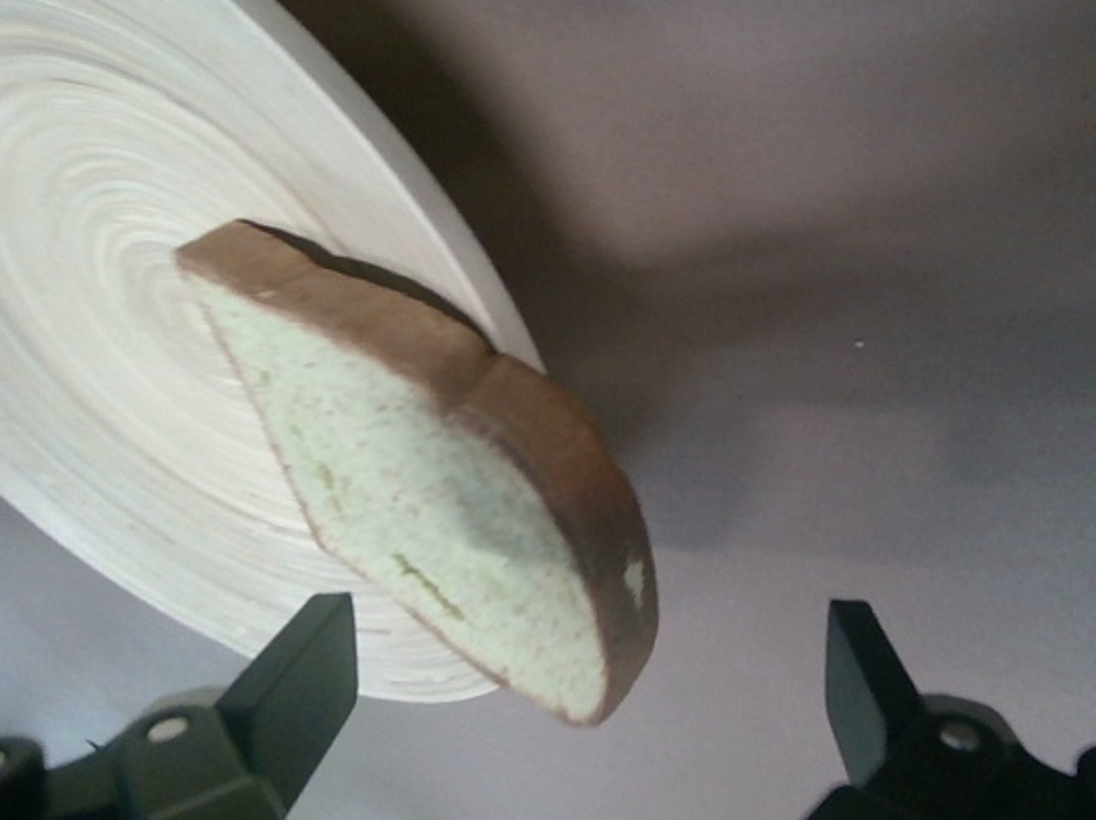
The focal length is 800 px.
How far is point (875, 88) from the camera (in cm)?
15.0
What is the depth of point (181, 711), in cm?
11.0
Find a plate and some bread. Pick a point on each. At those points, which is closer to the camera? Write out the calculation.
Plate: pixel (160, 106), depth ≈ 20.2 cm
Bread: pixel (446, 469), depth ≈ 17.3 cm
Depths: 17.3 < 20.2
Answer: bread
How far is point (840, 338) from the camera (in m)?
0.18
